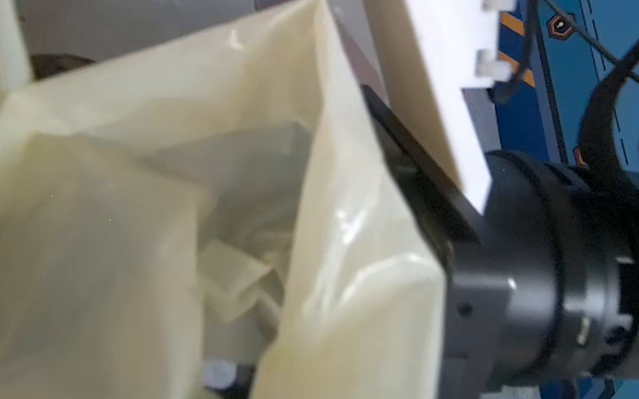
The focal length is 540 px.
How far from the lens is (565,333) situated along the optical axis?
13.3cm

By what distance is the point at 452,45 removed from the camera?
0.380 feet

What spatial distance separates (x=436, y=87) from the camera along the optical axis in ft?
0.350

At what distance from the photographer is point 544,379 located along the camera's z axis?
0.141 meters

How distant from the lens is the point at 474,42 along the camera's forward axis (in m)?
0.119

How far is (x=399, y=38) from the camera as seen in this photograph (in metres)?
0.110

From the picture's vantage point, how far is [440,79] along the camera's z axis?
10.6 centimetres

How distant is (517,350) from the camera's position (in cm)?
13.2

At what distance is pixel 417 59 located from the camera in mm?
107
